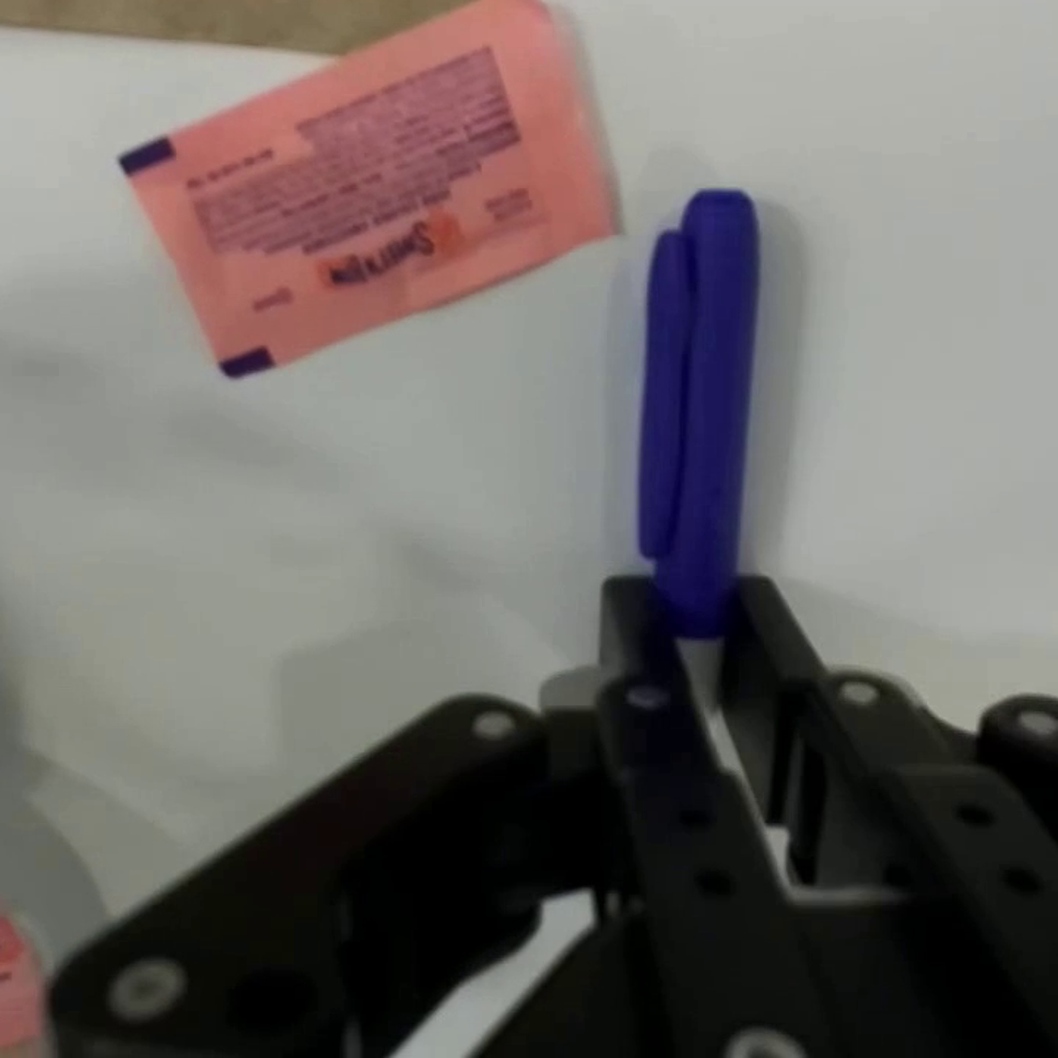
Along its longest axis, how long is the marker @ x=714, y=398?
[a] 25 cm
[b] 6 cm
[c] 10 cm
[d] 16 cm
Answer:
[b]
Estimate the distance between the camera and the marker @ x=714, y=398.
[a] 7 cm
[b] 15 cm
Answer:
[b]
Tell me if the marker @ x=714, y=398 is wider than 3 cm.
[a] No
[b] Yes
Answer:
[a]
